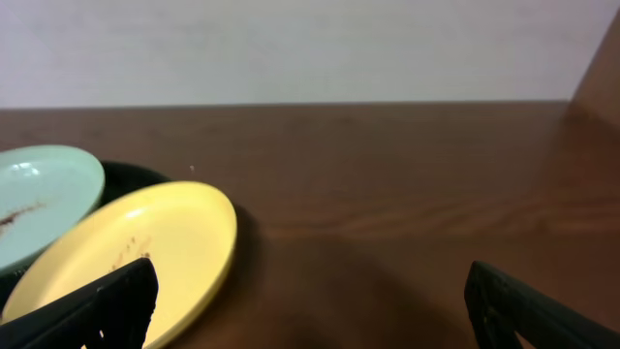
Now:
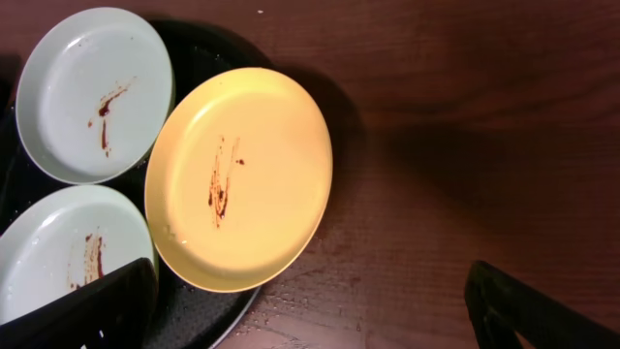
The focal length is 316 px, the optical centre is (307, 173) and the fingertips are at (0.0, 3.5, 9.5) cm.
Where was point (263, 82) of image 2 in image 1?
[187, 194]
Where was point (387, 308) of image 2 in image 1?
out of view
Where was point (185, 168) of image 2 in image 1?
[82, 265]
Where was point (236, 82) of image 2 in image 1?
[162, 195]
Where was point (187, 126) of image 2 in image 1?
[100, 229]
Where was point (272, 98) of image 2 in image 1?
[192, 207]
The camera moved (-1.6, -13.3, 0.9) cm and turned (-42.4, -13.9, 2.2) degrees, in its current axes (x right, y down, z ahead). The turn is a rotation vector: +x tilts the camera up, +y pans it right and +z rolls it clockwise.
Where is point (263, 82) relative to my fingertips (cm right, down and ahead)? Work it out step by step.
In image 1: (187, 194)
Lens distortion: small
Without the rotation = (187, 194) rotated by (42.4, 13.9, -2.2) degrees = (249, -67)
Shift in y = -67 − 82 = -149 px
Pixels from centre = -67 − 173 = -240 px
Depth = (focal length × move down − pixels from centre × move ahead) / shift = (316 × (-13.3) − (-240) × 0.9) / (-149) = (-4202.8 − (-216)) / (-149) = -3986.8 / (-149) = 26.8 cm
Right of the camera = (x − centre x) × depth / focal length = (263 − 307) × 26.8 / 316 = -3.7 cm
Down from the camera = (y − centre y) × depth / focal length = (82 − 173) × 26.8 / 316 = -7.7 cm
From the fingertips = (right, down, depth) − fingertips = (-3.7, -7.7, 26.8) − (0.0, 3.5, 9.5) = (-3.7, -11.2, 17.3) cm
Between the fingers? no
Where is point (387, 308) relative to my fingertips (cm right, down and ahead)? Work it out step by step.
In image 1: out of view, so can't triangulate
Depth by eye ≈ 24.4 cm
Right of the camera ≈ 6.2 cm
Down from the camera ≈ 10.6 cm
From the fingertips = (right, down, depth) − fingertips = (6.2, 10.6, 24.4) − (0.0, 3.5, 9.5) = (6.2, 7.1, 14.9) cm
Between the fingers? no
